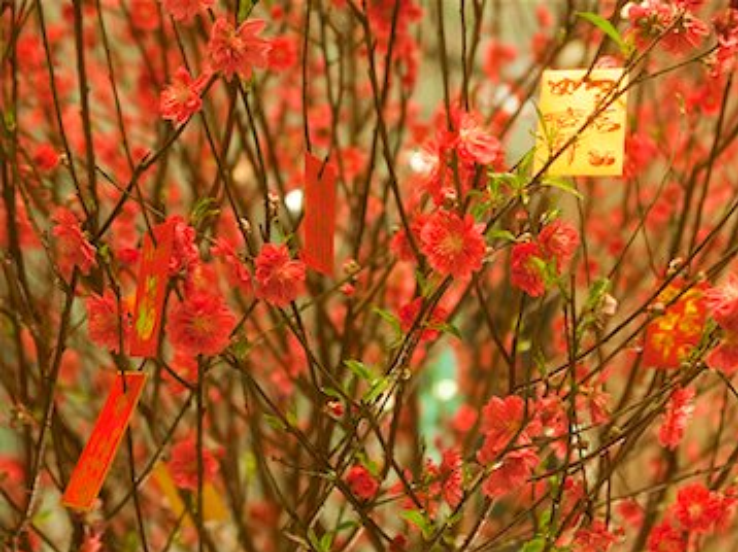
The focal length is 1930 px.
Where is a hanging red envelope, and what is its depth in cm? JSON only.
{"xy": [104, 441], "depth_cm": 130.1}
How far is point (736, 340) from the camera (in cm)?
126.4
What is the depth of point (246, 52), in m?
1.258
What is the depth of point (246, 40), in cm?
125.6
